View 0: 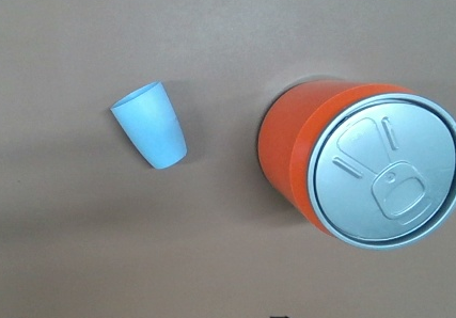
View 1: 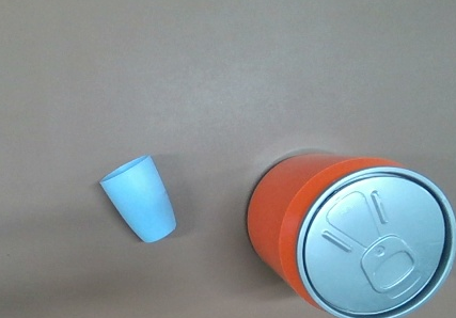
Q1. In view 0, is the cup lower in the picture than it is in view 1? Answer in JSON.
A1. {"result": "no"}

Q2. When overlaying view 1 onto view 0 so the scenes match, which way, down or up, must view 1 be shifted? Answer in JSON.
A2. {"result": "up"}

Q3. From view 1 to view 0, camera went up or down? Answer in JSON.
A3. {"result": "down"}

